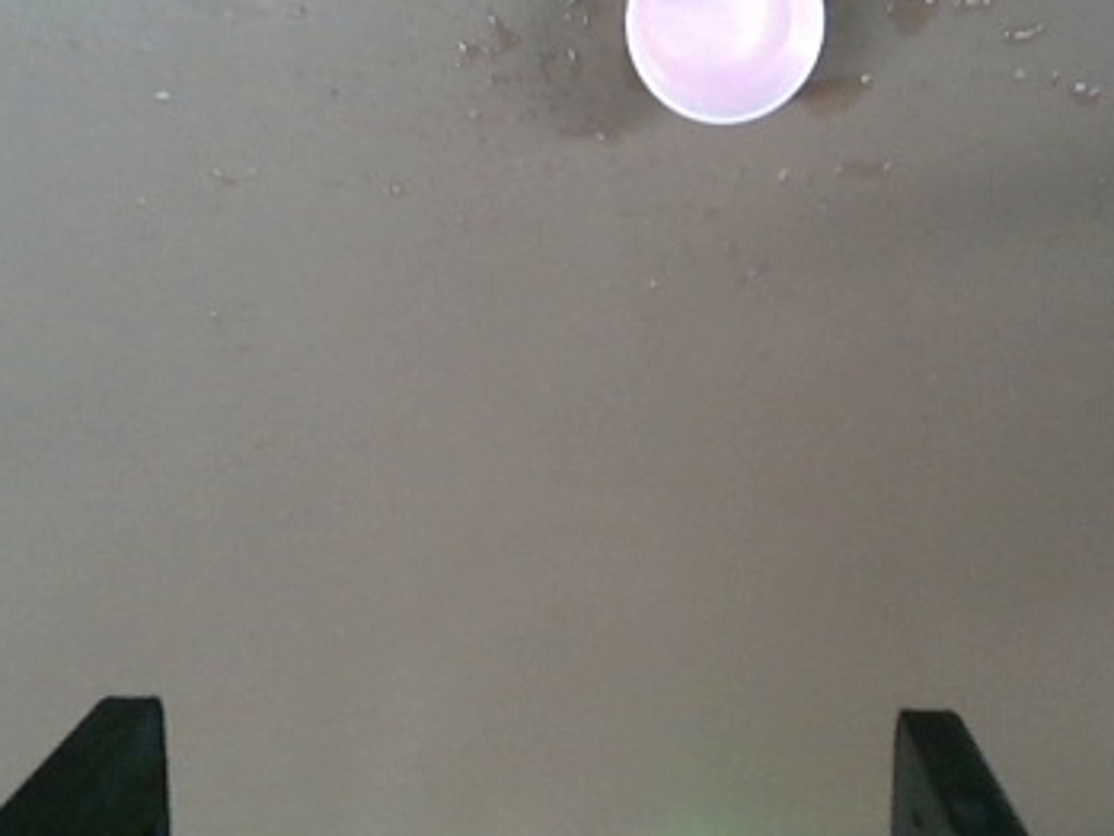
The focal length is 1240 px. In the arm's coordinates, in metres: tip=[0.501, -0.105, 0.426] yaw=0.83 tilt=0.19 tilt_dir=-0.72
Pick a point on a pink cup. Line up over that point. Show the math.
Pink cup: pixel (751, 17)
Spot straight below the gripper: (582, 187)
Error right in the picture: about 0.071 m
Error up in the picture: about 0.079 m
Picture right, in the arm's axes = (cos(yaw), sin(yaw)) = (cos(0.83), sin(0.83)) = (0.675, 0.738)
Picture up, in the arm's axes = (-sin(yaw), cos(yaw)) = (-0.738, 0.675)
Move = error right * picture right + error up * picture up = 0.071 * (0.675, 0.738) + 0.079 * (-0.738, 0.675) = (-0.010, 0.106) m
New position = tip + move = (0.501, -0.105) + (-0.010, 0.106) = (0.491, 0.001) m
Distance to move = sqrt((-0.010)^2 + 0.106^2) = 0.106 m
Lined up to begin with (within 0.02 m)? 0.106 >= 0.02, so no
